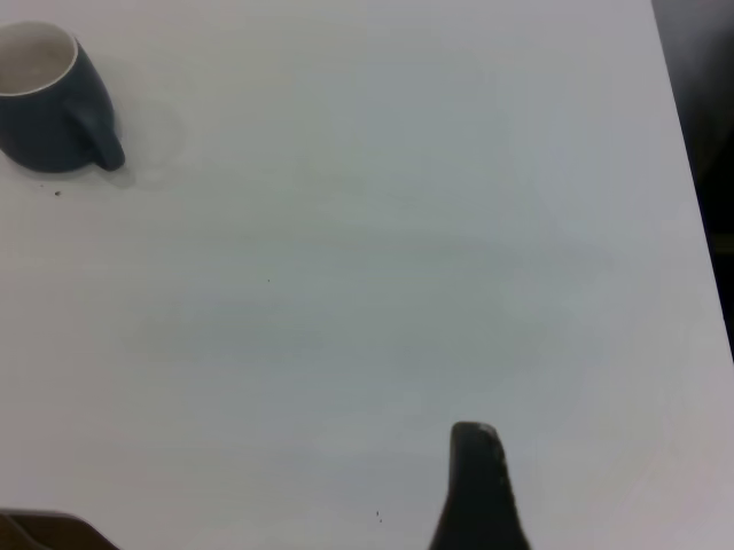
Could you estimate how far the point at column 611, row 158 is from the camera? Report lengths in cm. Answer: 58.6 cm
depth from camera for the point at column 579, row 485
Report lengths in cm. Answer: 45.8 cm
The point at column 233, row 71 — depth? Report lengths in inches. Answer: 24.5 in
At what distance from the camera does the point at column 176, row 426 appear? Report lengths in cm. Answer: 47.0 cm
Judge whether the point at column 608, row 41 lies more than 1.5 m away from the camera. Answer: no
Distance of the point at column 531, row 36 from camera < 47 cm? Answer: no
